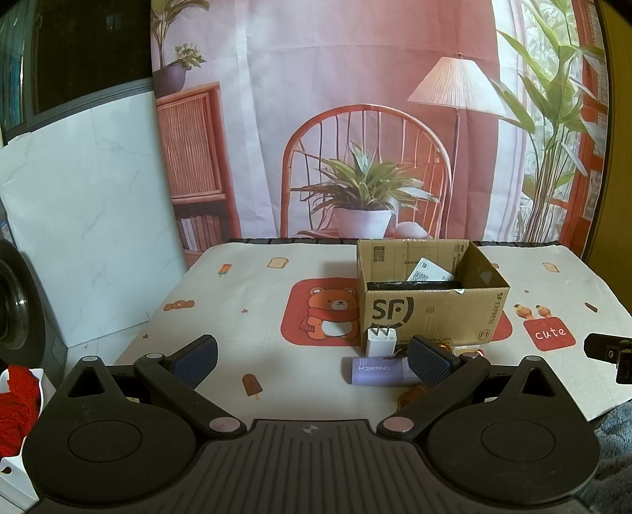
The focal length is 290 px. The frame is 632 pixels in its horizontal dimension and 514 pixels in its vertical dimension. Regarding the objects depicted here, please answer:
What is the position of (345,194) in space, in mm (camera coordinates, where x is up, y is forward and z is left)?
(175, 695, -84)

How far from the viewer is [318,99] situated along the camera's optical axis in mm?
583

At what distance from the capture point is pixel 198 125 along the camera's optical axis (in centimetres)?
64.2

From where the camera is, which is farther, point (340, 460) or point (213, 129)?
point (213, 129)

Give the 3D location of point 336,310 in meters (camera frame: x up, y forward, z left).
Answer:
(-0.072, 0.490, -0.043)

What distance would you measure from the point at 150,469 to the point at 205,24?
2.677 feet

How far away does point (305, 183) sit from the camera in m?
0.696

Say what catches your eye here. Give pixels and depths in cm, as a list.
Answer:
- cardboard box (430, 305): 34.9 cm
- table (252, 301): 52.4 cm

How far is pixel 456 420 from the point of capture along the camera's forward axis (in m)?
0.058

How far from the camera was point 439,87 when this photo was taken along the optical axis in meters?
0.518

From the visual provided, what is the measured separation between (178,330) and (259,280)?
0.634 feet

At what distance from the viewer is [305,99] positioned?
58.7 cm

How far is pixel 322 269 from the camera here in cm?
61.0

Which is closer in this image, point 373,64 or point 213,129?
point 373,64

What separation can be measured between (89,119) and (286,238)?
94.0 cm

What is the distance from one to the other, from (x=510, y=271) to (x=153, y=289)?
133.9 cm

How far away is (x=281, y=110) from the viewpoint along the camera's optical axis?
0.608 m

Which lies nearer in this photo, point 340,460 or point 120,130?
point 340,460
